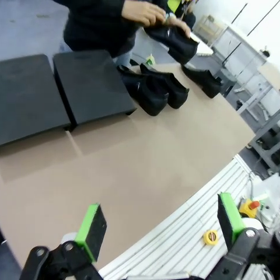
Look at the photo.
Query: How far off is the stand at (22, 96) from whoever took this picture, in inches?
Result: I'd say 19.5 inches.
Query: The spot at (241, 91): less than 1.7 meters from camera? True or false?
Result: False
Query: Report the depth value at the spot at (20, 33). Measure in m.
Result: 2.077 meters or so.
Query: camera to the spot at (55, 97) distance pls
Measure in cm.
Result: About 54.8 centimeters from the camera.
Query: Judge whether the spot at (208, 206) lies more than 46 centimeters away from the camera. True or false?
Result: True
